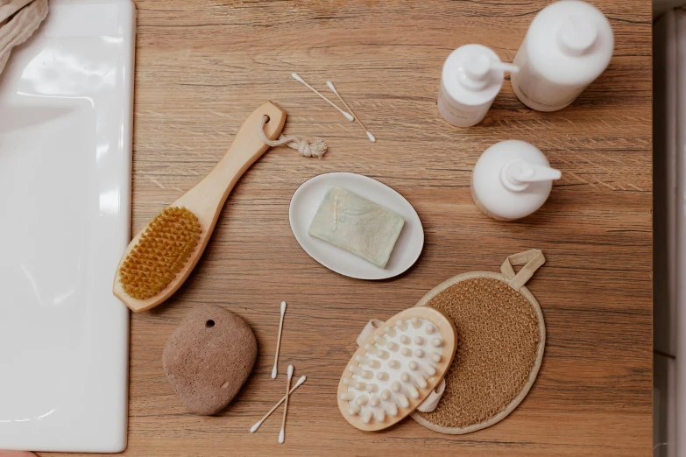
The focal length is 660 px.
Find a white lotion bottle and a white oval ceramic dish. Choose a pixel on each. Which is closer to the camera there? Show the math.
White lotion bottle: pixel (512, 180), depth ≈ 53.2 cm
White oval ceramic dish: pixel (341, 256), depth ≈ 62.2 cm
Depths: 53.2 < 62.2
Closer to the camera: white lotion bottle
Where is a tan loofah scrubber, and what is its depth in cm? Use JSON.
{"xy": [487, 346], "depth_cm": 61.2}
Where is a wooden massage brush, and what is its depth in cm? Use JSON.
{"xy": [188, 221], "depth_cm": 59.8}
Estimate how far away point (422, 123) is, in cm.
62.0
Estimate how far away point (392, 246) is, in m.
0.603
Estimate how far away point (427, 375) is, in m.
0.596
